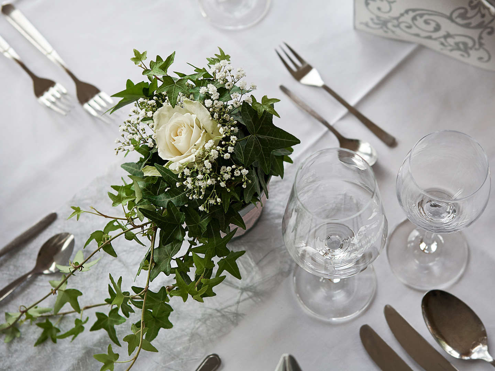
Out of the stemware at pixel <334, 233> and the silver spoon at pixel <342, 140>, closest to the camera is the stemware.
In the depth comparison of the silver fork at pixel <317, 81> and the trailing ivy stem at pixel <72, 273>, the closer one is the trailing ivy stem.
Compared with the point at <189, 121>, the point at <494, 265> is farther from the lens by 0.09 m.
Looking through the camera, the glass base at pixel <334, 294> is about 0.59 m away.
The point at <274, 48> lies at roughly 0.67 m from the camera.
